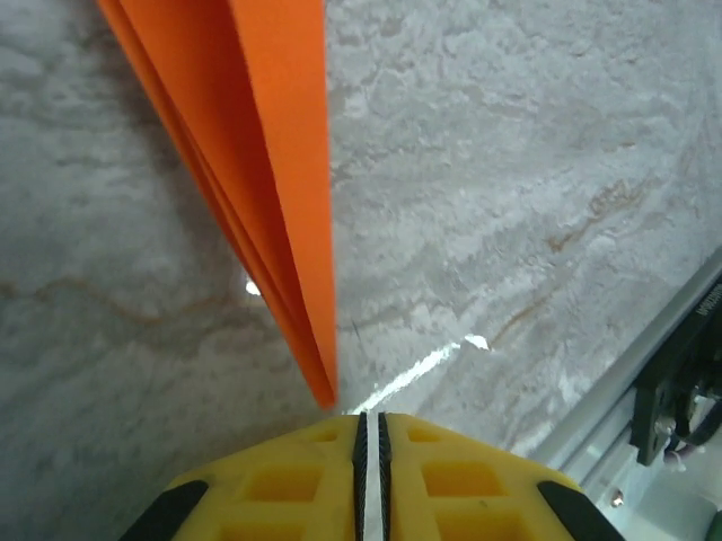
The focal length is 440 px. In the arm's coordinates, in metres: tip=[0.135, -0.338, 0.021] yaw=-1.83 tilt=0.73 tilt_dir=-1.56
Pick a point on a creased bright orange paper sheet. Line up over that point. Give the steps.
Creased bright orange paper sheet: at (231, 70)
Where the gripper would land: (347, 419)
Error right in the image ≈ -0.027 m
Error up in the image ≈ 0.067 m
Image right, in the arm's axes = (cos(yaw), sin(yaw)) = (cos(-1.83), sin(-1.83)) = (-0.256, -0.967)
Image up, in the arm's axes = (-sin(yaw), cos(yaw)) = (0.967, -0.256)
Move = error right · image right + error up · image up = -0.027 · (-0.256, -0.967) + 0.067 · (0.967, -0.256) = (0.072, 0.009) m
Goal = tip + move = (0.135, -0.338) + (0.072, 0.009) = (0.207, -0.329) m
Distance to move = √(0.072² + 0.009²) = 0.073 m
Lined up to begin with (within 0.02 m)? 0.073 ≥ 0.02, so no
